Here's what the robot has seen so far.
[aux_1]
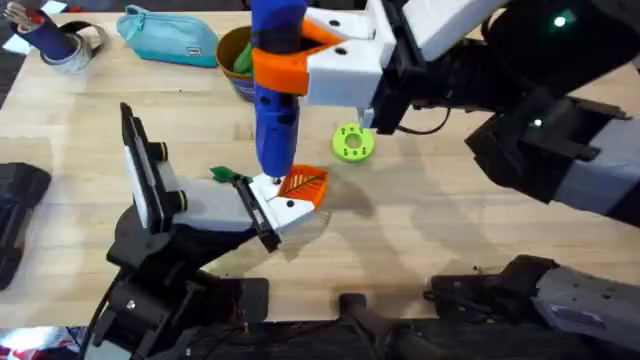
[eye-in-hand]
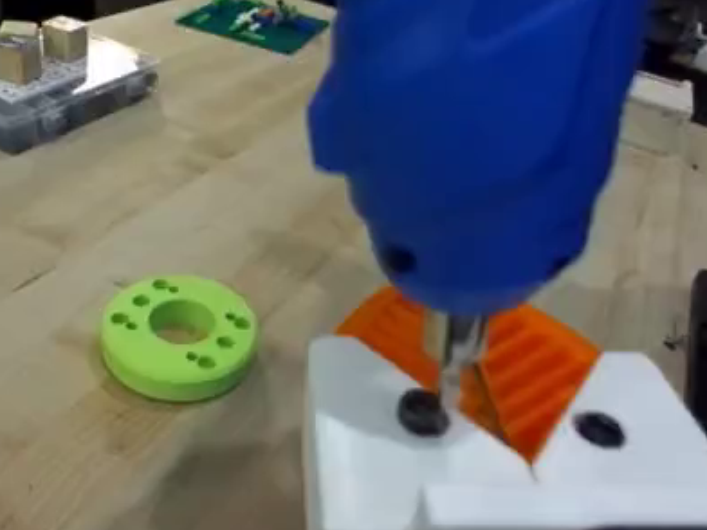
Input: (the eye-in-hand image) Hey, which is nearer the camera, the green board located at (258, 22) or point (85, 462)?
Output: point (85, 462)
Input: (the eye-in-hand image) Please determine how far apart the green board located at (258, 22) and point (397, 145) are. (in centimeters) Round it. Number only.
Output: 82
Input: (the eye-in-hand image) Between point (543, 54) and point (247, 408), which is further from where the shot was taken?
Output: point (247, 408)
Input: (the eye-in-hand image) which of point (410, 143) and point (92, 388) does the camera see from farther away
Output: point (92, 388)
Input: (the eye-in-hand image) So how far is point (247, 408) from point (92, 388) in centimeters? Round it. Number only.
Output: 8
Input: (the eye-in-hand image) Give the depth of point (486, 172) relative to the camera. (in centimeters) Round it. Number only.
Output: 11
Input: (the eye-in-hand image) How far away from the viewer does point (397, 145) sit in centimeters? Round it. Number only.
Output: 12
